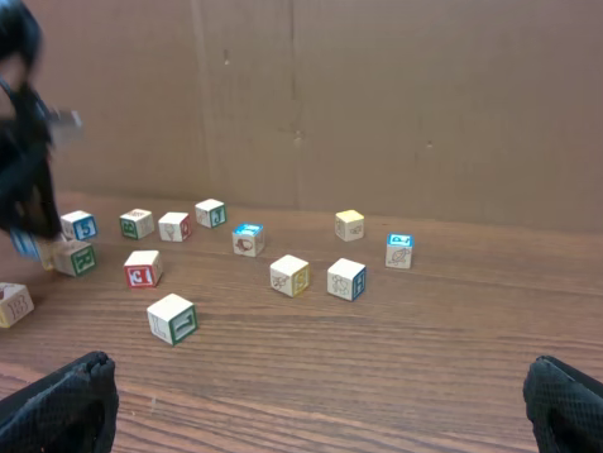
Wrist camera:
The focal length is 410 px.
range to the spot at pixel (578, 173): 53.2 centimeters
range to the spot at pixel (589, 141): 51.1 centimeters
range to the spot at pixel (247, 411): 31.1 centimeters
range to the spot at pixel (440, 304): 41.9 centimeters
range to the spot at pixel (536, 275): 46.3 centimeters
